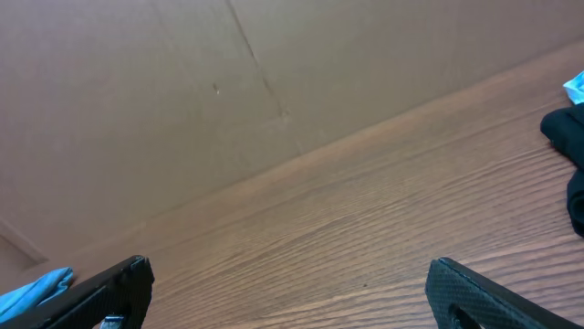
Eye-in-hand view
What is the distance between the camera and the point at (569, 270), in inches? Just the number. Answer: 8.9
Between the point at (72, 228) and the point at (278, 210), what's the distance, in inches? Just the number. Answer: 25.8
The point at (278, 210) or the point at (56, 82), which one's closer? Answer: point at (278, 210)
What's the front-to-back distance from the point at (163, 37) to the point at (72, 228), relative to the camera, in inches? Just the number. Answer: 9.0
